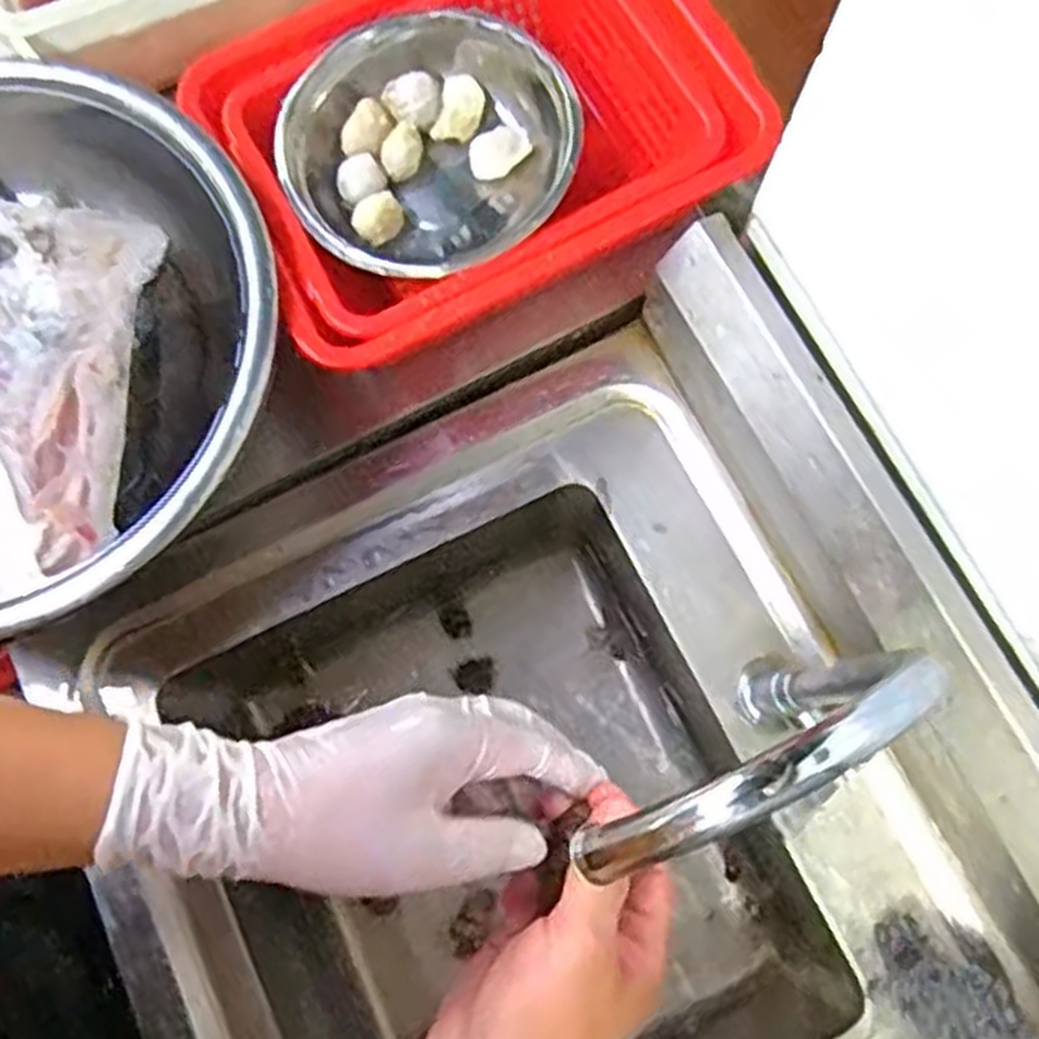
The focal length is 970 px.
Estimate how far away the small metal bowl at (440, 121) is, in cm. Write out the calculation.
Edge pixels: (271, 146), (583, 144)
Real span: about 19.4 cm
Span in pixels = sqrt((583 - 271)^2 + (146 - 144)^2) = 312 px
Depth = focal length * real span / span in pixels = 970 * 19.4 / 312 = 60.3 cm
